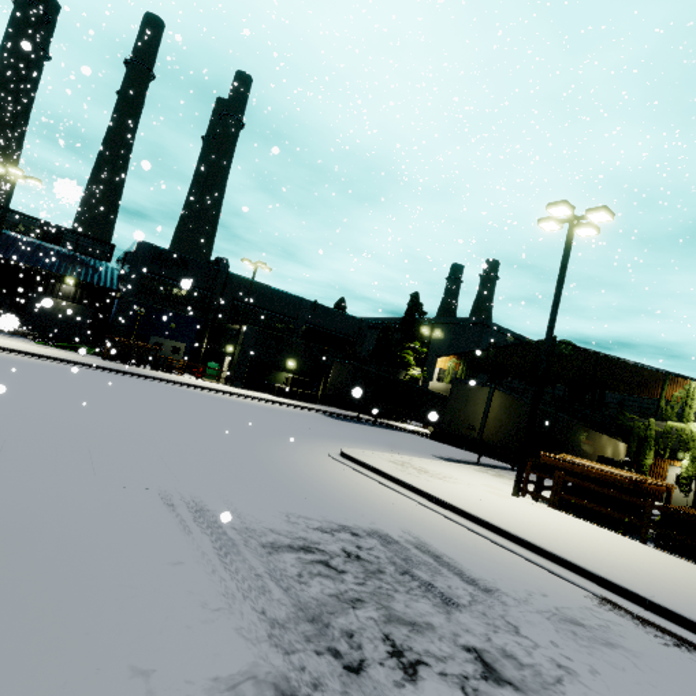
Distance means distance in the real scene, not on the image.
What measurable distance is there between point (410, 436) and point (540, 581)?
79.2 ft

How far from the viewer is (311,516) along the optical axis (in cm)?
815

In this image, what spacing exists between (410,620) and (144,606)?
2965 mm

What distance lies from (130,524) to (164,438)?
617 cm

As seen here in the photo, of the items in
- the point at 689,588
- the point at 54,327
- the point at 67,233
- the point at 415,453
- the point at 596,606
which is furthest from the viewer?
the point at 67,233

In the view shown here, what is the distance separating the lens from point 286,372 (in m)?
36.7

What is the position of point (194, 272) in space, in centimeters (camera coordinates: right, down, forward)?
(-1382, -671, 3984)

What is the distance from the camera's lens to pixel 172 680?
11.0 ft

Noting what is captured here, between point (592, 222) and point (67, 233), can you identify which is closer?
point (592, 222)

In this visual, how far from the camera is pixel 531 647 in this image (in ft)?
17.0

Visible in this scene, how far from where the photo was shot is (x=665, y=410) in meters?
28.2

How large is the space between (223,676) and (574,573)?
7279mm

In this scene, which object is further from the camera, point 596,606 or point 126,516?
point 596,606

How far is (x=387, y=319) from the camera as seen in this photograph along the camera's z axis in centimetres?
7820

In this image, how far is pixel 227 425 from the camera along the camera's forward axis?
16.4m

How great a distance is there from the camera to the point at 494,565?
7.84 meters

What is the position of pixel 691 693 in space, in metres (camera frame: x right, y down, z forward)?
(4.00, 4.04, 4.99)

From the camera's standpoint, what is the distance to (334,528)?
7.78 meters

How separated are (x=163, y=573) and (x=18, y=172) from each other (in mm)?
29658

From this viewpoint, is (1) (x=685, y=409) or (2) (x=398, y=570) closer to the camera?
(2) (x=398, y=570)

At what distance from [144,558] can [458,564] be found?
16.6 feet

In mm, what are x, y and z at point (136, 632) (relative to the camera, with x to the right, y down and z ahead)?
(-1849, 2493, 3804)

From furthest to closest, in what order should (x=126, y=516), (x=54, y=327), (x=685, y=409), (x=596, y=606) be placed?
(x=54, y=327)
(x=685, y=409)
(x=596, y=606)
(x=126, y=516)
